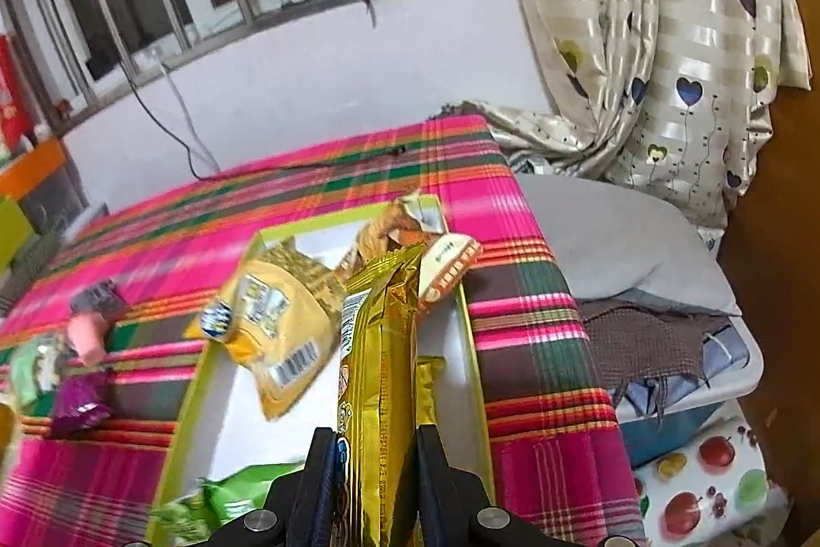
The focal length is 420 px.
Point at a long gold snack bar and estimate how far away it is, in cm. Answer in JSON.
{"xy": [378, 412], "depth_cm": 11.2}
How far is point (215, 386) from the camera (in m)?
0.24
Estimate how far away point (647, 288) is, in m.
0.52
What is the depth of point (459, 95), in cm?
65.1
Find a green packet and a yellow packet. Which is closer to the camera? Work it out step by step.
Green packet: at (232, 494), depth ≈ 15.1 cm
Yellow packet: at (272, 317), depth ≈ 23.2 cm
Depths: 15.1 < 23.2
Closer to the camera: green packet
